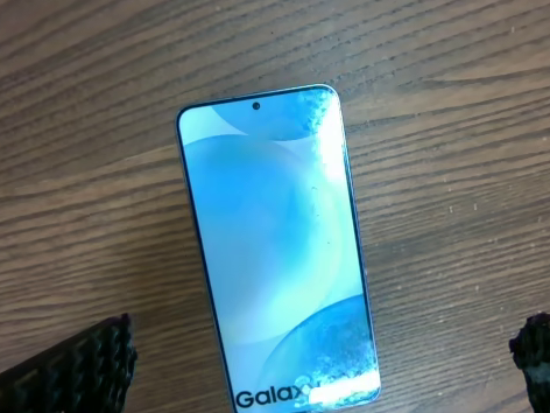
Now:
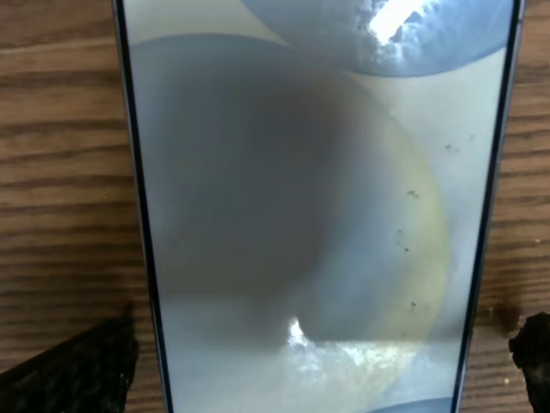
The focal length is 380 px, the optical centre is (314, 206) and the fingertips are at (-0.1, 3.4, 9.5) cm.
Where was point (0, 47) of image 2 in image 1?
[127, 156]
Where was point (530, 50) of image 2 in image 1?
[356, 117]
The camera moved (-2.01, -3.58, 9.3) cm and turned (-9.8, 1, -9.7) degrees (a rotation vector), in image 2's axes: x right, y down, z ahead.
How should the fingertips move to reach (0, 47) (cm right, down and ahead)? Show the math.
In image 1: (127, 156)
Lens distortion: small
Corrected for the turn = (127, 156) rotated by (9.8, -1, 9.7) degrees = (127, 53)
Disparity in x = 127 - 0 = 127 px
Pixels from centre = 127 - 314 = -187 px
Depth = (focal length · move right - pixels from centre · move ahead) / disparity = (380 · (-2.01) - (-187) · 9.3) / 127 = (-763.8 - (-1739.1)) / 127 = 975.3 / 127 = 7.7 cm
Right of the camera = (x - centre x) · depth / focal length = (0 - 314) · 7.7 / 380 = -6.4 cm
Down from the camera = (y - centre y) · depth / focal length = (47 - 206) · 7.7 / 380 = -3.2 cm
Offset = (right, down, depth) - fingertips = (-6.4, -3.2, 7.7) - (-0.1, 3.4, 9.5) = (-6.3, -6.6, -1.8) cm
Between the fingers? no
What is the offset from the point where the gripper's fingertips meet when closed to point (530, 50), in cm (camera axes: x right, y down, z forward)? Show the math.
In image 1: (356, 117)
Lens distortion: small
Corrected for the turn = (356, 117) rotated by (9.8, -1, 9.7) degrees = (372, 54)
Disparity in x = 372 - 530 = -158 px
Pixels from centre = 372 - 314 = 58 px
Depth = (focal length · move right - pixels from centre · move ahead) / disparity = (380 · (-2.01) - 58 · 9.3) / (-158) = (-763.8 - 539.4) / (-158) = -1303.2 / (-158) = 8.2 cm
Right of the camera = (x - centre x) · depth / focal length = (530 - 314) · 8.2 / 380 = 4.7 cm
Down from the camera = (y - centre y) · depth / focal length = (50 - 206) · 8.2 / 380 = -3.4 cm
Offset = (right, down, depth) - fingertips = (4.7, -3.4, 8.2) - (-0.1, 3.4, 9.5) = (4.8, -6.8, -1.3) cm
Between the fingers? no
